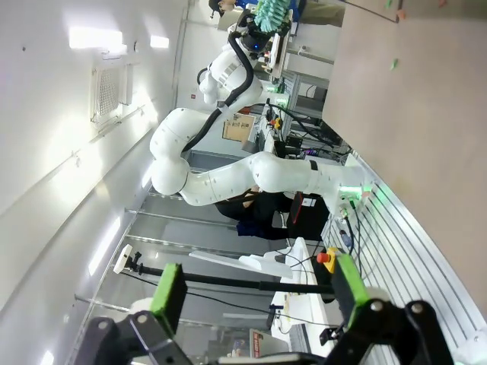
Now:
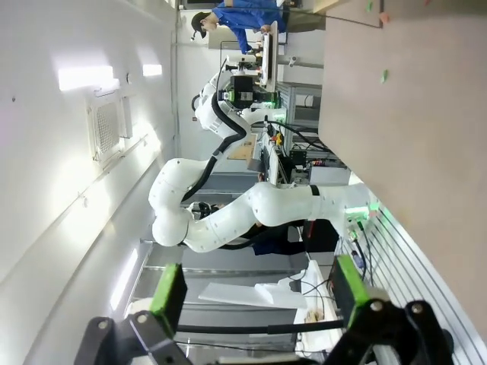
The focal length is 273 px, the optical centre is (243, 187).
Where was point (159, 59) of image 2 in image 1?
[167, 33]
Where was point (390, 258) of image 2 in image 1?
[379, 238]
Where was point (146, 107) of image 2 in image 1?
[148, 78]
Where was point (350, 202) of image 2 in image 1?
[345, 181]
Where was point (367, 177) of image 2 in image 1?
[367, 153]
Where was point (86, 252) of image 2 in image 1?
[72, 212]
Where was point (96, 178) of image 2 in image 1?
[91, 139]
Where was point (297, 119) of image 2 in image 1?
[298, 106]
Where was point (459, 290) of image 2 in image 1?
[449, 251]
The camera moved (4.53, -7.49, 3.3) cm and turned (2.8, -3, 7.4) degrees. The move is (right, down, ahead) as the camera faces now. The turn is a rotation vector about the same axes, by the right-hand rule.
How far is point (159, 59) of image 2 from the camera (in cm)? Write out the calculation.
Match in image 1: (167, 33)
Lens distortion: too large to triangulate
Estimated depth: about 451.3 cm
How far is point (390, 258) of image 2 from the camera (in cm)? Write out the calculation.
Match in image 1: (379, 238)
Lens distortion: too large to triangulate
Estimated depth: about 70.4 cm
